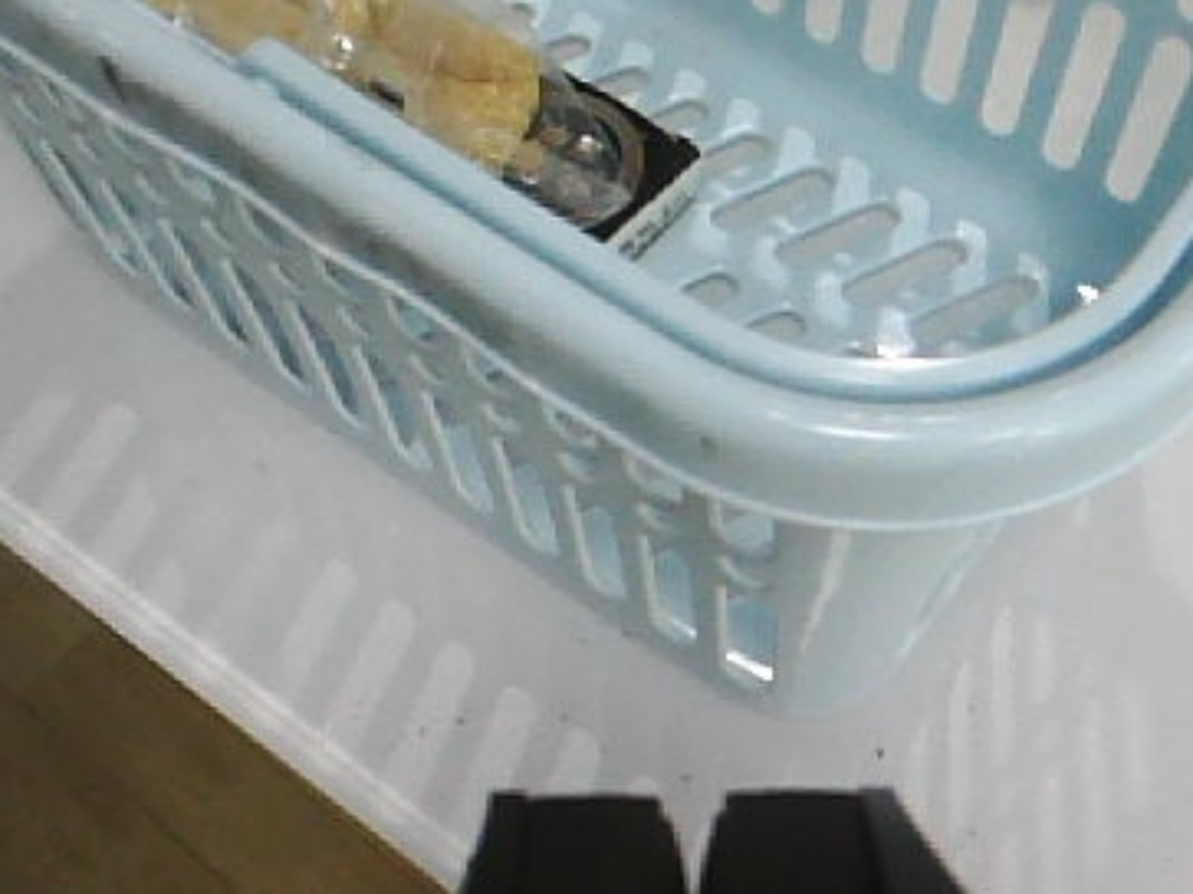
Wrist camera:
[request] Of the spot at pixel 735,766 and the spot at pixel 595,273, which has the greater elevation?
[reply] spot at pixel 595,273
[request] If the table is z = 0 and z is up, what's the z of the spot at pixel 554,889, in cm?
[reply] 25.9
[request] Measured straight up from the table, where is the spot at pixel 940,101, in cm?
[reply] 3.1
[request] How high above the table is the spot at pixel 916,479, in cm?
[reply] 17.9
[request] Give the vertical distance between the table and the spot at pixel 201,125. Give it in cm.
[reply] 18.2
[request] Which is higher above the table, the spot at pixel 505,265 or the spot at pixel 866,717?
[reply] spot at pixel 505,265
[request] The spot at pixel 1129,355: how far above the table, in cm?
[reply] 18.6
